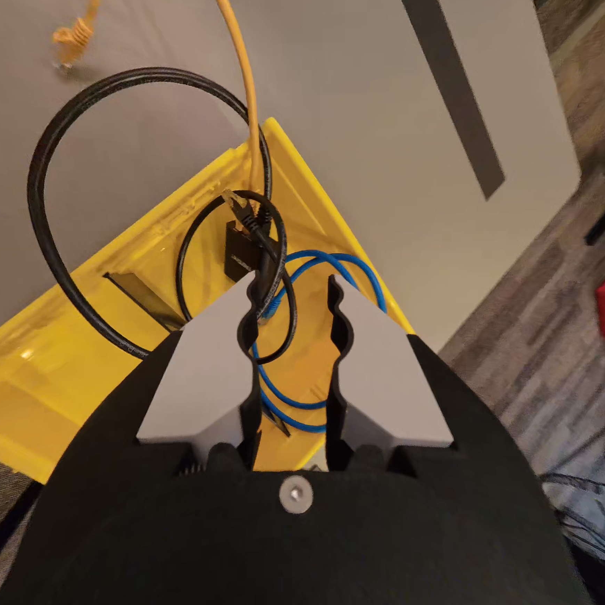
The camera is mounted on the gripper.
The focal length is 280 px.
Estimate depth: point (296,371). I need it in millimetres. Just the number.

320

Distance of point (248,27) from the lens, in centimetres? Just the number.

25.0

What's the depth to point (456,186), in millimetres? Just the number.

376

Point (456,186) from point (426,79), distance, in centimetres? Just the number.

13.0

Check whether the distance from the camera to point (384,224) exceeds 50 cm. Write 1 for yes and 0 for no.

0

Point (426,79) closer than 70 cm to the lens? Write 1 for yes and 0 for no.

1

